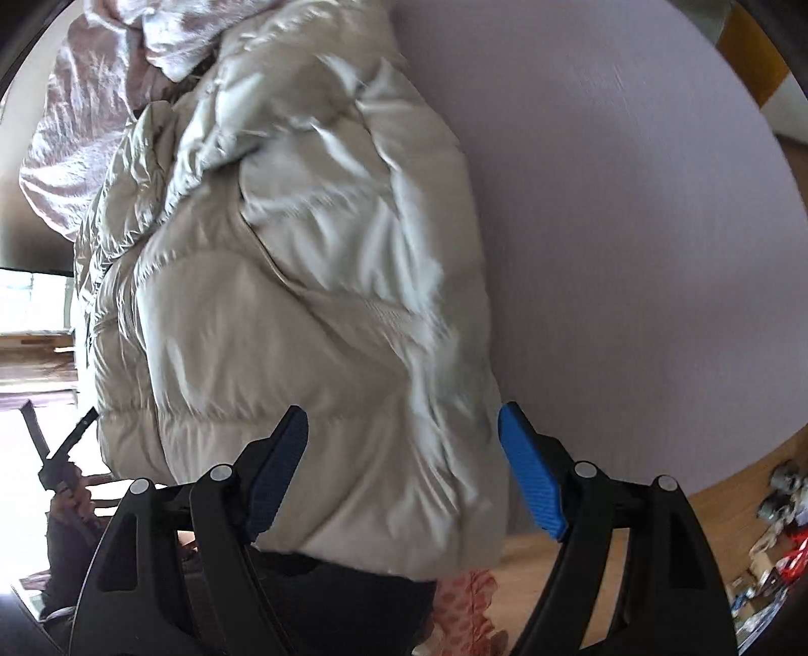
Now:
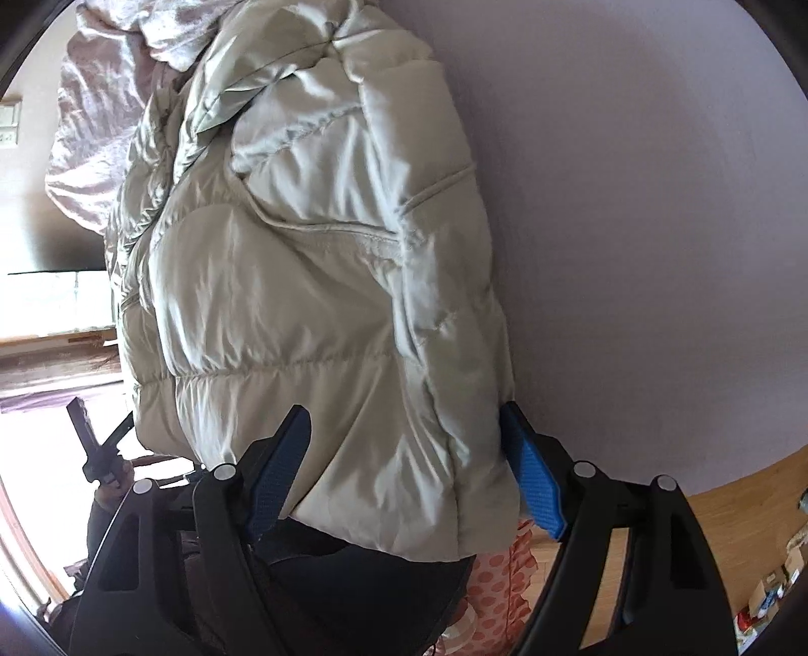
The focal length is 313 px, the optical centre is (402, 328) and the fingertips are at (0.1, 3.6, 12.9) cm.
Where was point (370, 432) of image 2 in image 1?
[385, 478]
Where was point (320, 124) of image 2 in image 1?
[349, 199]
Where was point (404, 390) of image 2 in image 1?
[415, 443]
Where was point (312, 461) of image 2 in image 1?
[326, 499]
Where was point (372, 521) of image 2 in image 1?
[386, 549]
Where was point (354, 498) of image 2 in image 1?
[369, 532]
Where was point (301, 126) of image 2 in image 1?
[327, 196]
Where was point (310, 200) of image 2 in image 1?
[334, 273]
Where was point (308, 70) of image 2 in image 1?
[331, 130]
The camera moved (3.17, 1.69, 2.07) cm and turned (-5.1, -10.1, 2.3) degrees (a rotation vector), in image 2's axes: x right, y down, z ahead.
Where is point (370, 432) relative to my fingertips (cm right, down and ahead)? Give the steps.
Match in image 1: (385, 478)
Lens distortion: small
Without the rotation = (385, 478) rotated by (5.1, 10.1, -2.3) degrees = (445, 445)
Parallax in x = 445 - 370 = 75 px
Pixels from centre = 445 - 402 = 43 px
Depth = (focal length * move right - pixels from centre * move ahead) / parallax = (313 * 3.17 - 43 * 2.07) / 75 = (992.21 - 89.01) / 75 = 903.2 / 75 = 12.0 cm
Right of the camera ~ -1.2 cm
Down from the camera ~ 4.2 cm
From the fingertips = (right, down, depth) - fingertips = (-1.2, 4.2, 12.0) - (0.1, 3.6, 12.9) = (-1.3, 0.6, -0.9) cm
Would closing now pinch that exact spot? yes
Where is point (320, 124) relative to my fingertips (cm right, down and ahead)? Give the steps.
Match in image 1: (349, 199)
Lens distortion: too large to triangulate
Estimated depth ~ 11.5 cm
Right of the camera ~ -3.6 cm
Down from the camera ~ -9.1 cm
From the fingertips = (right, down, depth) - fingertips = (-3.6, -9.1, 11.5) - (0.1, 3.6, 12.9) = (-3.7, -12.7, -1.4) cm
Would closing now pinch that exact spot? no
